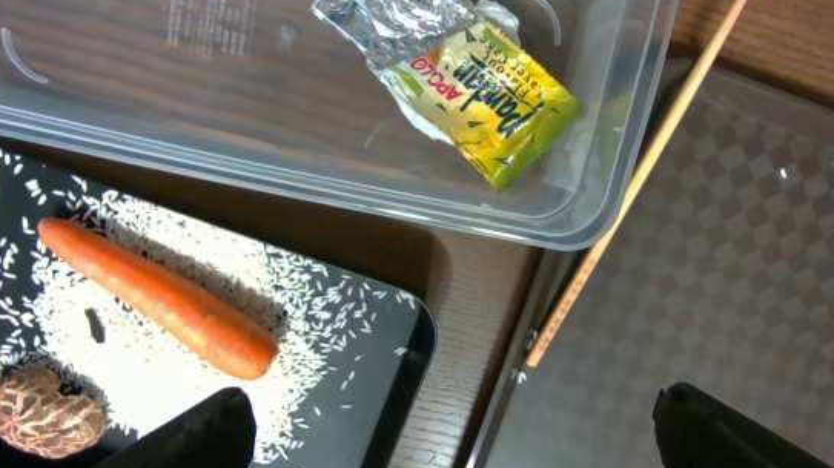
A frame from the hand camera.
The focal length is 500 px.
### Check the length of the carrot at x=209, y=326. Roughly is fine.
139 millimeters

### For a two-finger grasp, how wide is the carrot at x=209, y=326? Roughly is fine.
25 millimeters

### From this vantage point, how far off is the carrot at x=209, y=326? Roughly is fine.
257 millimeters

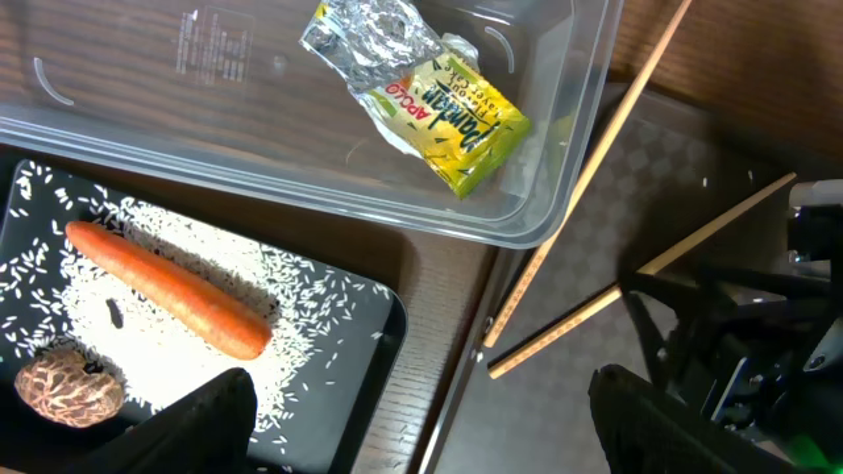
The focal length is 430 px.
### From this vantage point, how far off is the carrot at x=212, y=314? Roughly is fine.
258 millimeters

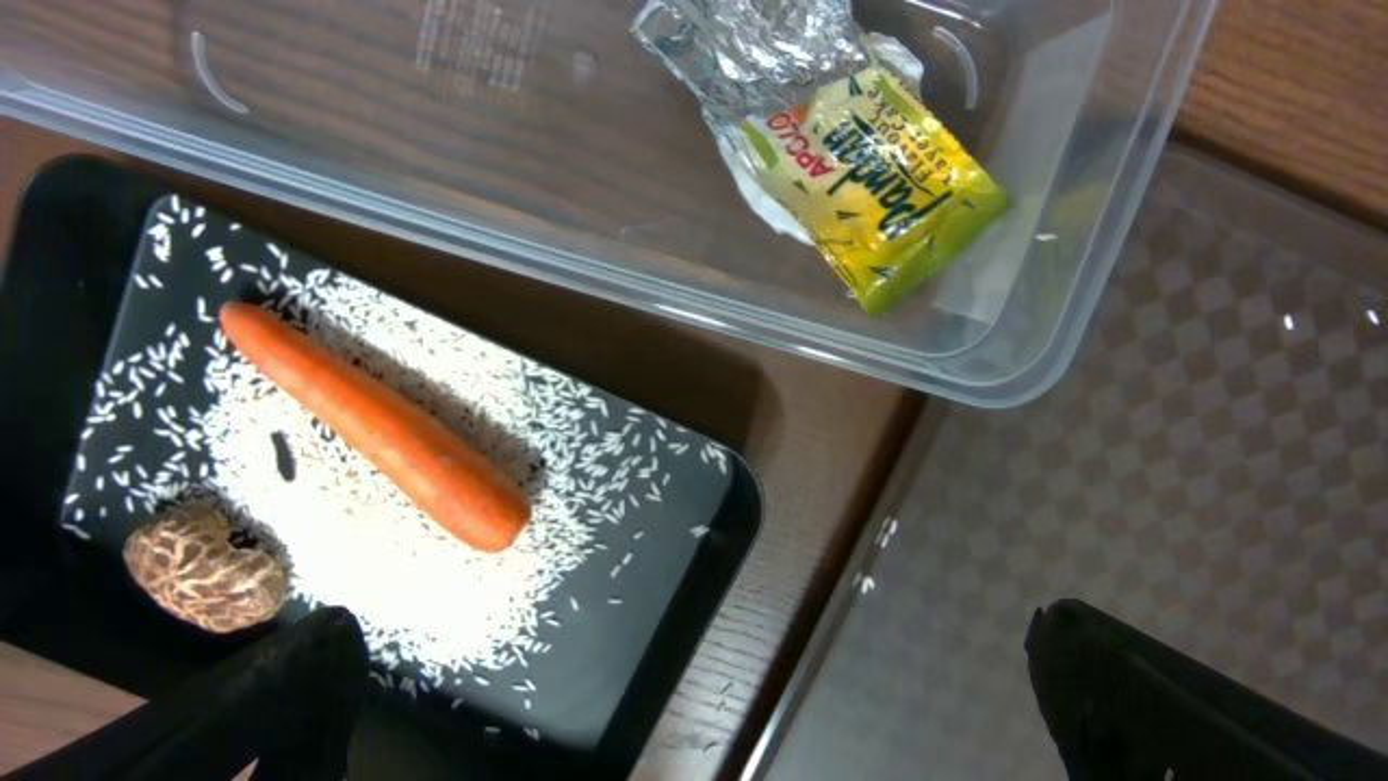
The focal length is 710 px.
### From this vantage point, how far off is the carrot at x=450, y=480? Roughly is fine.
261 millimeters

